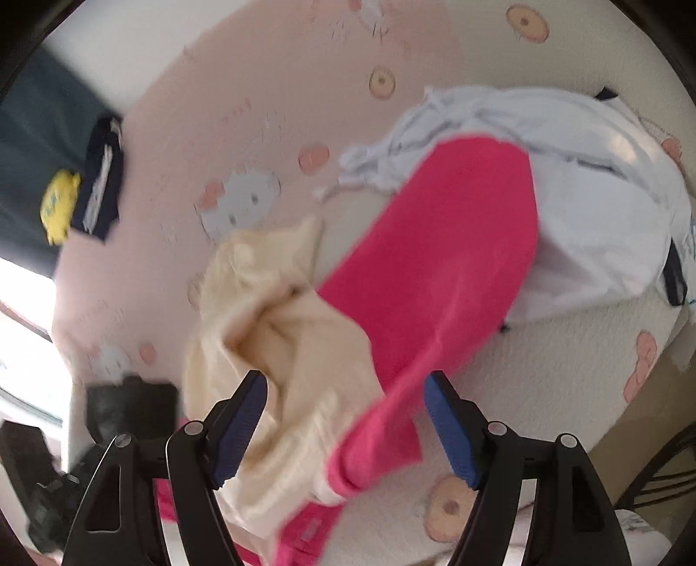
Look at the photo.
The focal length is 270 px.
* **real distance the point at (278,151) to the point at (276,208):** 15.3 cm
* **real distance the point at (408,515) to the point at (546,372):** 13.7 cm
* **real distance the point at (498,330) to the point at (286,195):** 36.6 cm
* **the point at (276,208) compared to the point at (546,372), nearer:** the point at (546,372)
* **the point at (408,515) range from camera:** 14.2 cm
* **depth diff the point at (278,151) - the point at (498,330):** 29.5 cm
